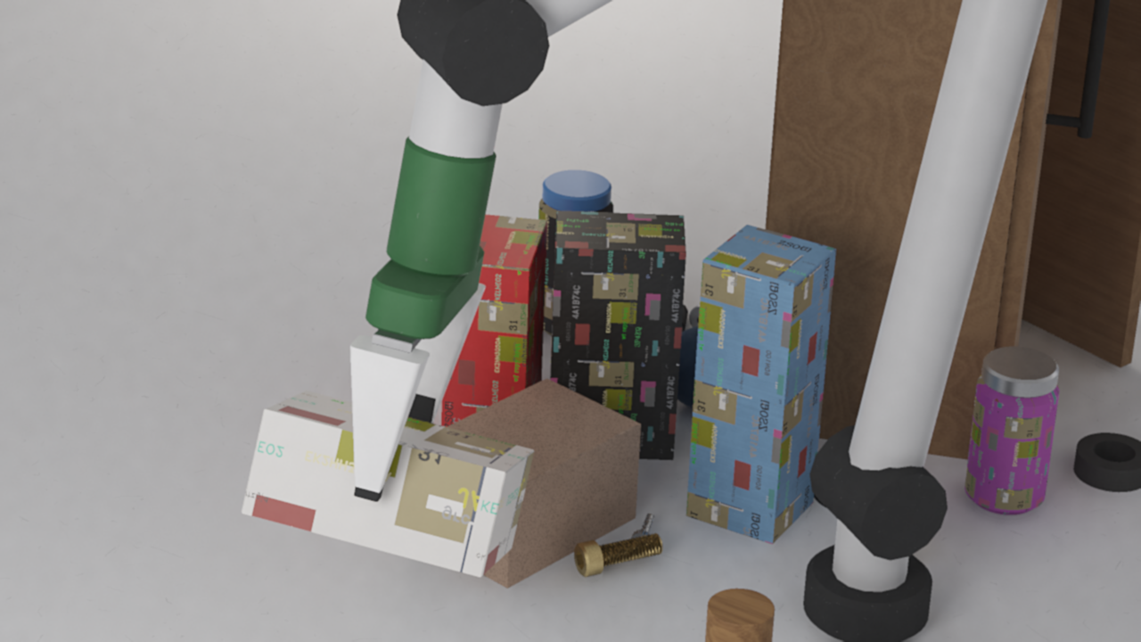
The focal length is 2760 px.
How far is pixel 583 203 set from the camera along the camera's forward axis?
2214mm

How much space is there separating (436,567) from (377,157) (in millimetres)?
705

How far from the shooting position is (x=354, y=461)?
1.664m

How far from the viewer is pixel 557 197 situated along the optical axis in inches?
87.25

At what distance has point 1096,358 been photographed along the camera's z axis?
7.483 ft

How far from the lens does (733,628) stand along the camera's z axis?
168.1 centimetres

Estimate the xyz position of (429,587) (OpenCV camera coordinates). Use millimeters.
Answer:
(-99, 187, 1942)

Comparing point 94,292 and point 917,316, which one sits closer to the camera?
point 917,316

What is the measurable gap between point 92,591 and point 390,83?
93.5cm

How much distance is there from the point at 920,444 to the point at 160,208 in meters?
0.882

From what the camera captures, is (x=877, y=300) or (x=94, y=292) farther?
(x=94, y=292)

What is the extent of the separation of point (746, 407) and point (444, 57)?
0.492m

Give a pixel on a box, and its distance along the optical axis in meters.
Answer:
(621,316), 2.051 meters

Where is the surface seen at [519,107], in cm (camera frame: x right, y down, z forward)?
(-5.0, -20.9, 269.8)

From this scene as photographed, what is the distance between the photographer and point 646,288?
2.040m

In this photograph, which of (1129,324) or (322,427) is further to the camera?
(1129,324)

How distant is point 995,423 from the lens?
201.9 cm

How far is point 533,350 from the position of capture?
82.28 inches
